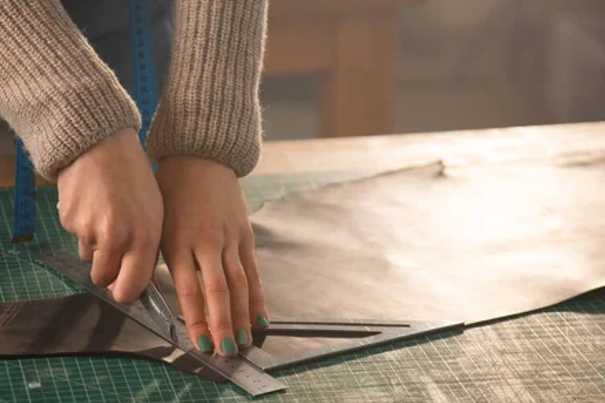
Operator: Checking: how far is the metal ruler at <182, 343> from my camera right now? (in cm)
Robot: 133.9 cm
